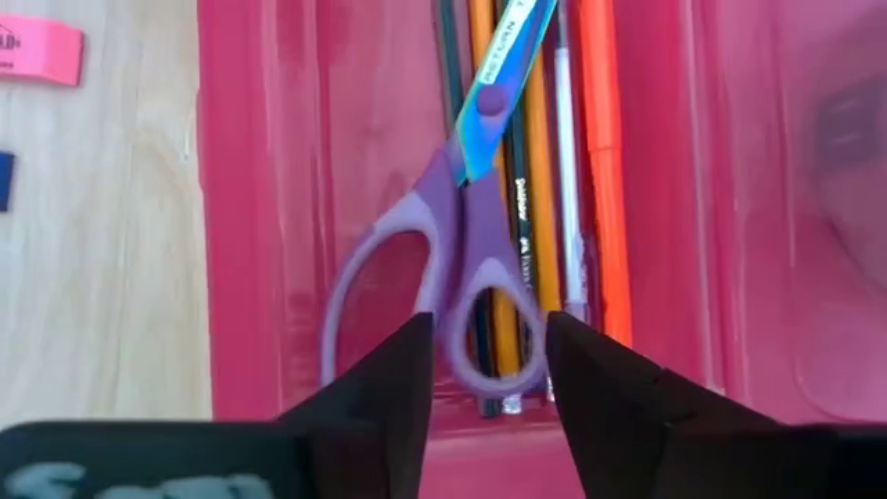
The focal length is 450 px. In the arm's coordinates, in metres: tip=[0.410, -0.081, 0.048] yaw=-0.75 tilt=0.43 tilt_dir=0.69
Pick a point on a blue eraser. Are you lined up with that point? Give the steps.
Blue eraser: at (7, 158)
Going straight down, the gripper lands at: (472, 317)
Gap right in the image: about -0.157 m
Gap up in the image: about 0.052 m
Image right, in the arm's axes = (cos(yaw), sin(yaw)) = (cos(-0.75), sin(-0.75)) = (0.732, -0.682)
Image up, in the arm's axes = (-sin(yaw), cos(yaw)) = (0.682, 0.732)
Move = gap right * image right + gap up * image up = -0.157 * (0.732, -0.682) + 0.052 * (0.682, 0.732) = (-0.079, 0.145) m
Goal = tip + move = (0.410, -0.081) + (-0.079, 0.145) = (0.331, 0.064) m
Length of the move = sqrt((-0.079)^2 + 0.145^2) = 0.165 m
Lined up (within 0.02 m)? 0.165 >= 0.02, so no
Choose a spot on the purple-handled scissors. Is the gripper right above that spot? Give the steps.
Purple-handled scissors: at (458, 185)
Going straight down, the gripper lands at: (472, 317)
Gap right in the image: about -0.005 m
Gap up in the image: about 0.043 m
Image right, in the arm's axes = (cos(yaw), sin(yaw)) = (cos(-0.75), sin(-0.75)) = (0.732, -0.682)
Image up, in the arm's axes = (-sin(yaw), cos(yaw)) = (0.682, 0.732)
Move = gap right * image right + gap up * image up = -0.005 * (0.732, -0.682) + 0.043 * (0.682, 0.732) = (0.026, 0.035) m
Goal = tip + move = (0.410, -0.081) + (0.026, 0.035) = (0.436, -0.046) m
Length of the move = sqrt(0.026^2 + 0.035^2) = 0.044 m
Lined up (within 0.02 m)? 0.044 >= 0.02, so no
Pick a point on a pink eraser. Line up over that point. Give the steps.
Pink eraser: at (42, 43)
Going straight down, the gripper lands at: (472, 317)
Gap right in the image: about -0.143 m
Gap up in the image: about 0.091 m
Image right, in the arm's axes = (cos(yaw), sin(yaw)) = (cos(-0.75), sin(-0.75)) = (0.732, -0.682)
Image up, in the arm's axes = (-sin(yaw), cos(yaw)) = (0.682, 0.732)
Move = gap right * image right + gap up * image up = -0.143 * (0.732, -0.682) + 0.091 * (0.682, 0.732) = (-0.043, 0.164) m
Goal = tip + move = (0.410, -0.081) + (-0.043, 0.164) = (0.367, 0.083) m
Length of the move = sqrt((-0.043)^2 + 0.164^2) = 0.170 m
Lined up already (within 0.02 m)? 0.170 >= 0.02, so no
